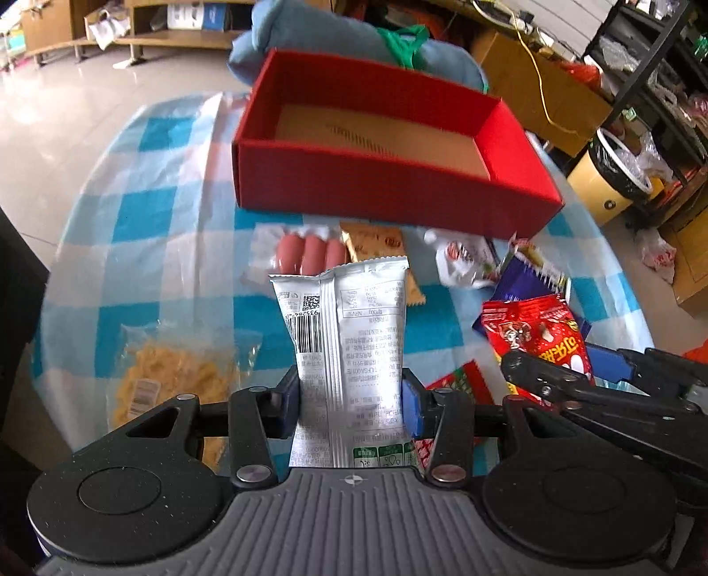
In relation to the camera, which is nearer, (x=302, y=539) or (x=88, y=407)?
(x=302, y=539)

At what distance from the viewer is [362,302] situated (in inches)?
5.71

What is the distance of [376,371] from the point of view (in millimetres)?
134

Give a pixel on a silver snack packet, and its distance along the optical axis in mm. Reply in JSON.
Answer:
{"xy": [348, 350], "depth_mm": 136}

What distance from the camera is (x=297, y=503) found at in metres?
0.052

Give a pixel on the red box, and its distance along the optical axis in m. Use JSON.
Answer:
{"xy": [390, 186], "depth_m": 0.237}

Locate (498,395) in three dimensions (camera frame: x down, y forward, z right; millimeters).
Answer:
(74, 232, 112)

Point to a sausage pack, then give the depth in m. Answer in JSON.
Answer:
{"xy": [310, 257], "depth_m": 0.229}

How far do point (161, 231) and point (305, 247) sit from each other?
119 millimetres

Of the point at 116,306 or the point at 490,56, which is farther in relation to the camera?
the point at 490,56

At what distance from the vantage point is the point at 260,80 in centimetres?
23.1

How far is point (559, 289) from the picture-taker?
0.893 feet

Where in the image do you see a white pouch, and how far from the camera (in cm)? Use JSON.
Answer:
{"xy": [465, 262], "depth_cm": 25.3}

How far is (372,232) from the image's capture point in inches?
10.00

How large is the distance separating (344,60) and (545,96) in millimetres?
735

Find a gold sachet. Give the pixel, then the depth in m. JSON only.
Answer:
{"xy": [376, 244], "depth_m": 0.245}

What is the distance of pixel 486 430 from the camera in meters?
0.090

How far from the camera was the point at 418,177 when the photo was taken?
0.748ft

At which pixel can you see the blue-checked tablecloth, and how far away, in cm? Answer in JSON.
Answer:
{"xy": [133, 213], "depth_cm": 22.8}

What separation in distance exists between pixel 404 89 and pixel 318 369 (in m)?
0.336

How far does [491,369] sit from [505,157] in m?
0.244

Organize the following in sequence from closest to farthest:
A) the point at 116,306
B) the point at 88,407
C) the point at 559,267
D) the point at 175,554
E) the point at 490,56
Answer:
1. the point at 175,554
2. the point at 88,407
3. the point at 116,306
4. the point at 559,267
5. the point at 490,56

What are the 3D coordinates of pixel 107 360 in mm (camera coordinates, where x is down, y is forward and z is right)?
(42, 181, -171)
